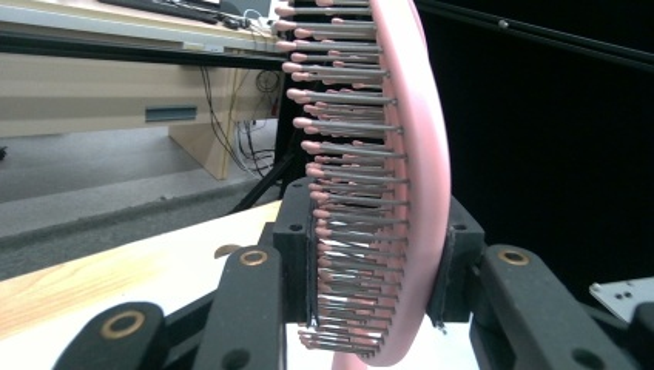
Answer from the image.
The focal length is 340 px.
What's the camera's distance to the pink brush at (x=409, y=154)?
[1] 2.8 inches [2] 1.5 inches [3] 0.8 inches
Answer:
[1]
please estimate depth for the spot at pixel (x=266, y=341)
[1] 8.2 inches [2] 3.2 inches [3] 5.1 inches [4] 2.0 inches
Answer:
[4]
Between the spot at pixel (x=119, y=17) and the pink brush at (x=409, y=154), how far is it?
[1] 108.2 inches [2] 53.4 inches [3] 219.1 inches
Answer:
[2]
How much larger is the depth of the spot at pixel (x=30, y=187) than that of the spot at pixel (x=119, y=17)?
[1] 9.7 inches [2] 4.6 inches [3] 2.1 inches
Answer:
[1]
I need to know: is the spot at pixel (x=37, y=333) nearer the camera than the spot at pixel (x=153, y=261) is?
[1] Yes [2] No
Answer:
[1]
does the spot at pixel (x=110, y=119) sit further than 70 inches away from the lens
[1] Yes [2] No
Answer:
[2]
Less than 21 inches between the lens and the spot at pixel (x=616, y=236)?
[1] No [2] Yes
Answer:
[1]
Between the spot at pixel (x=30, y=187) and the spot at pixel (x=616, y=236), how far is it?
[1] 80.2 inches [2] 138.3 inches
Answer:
[1]
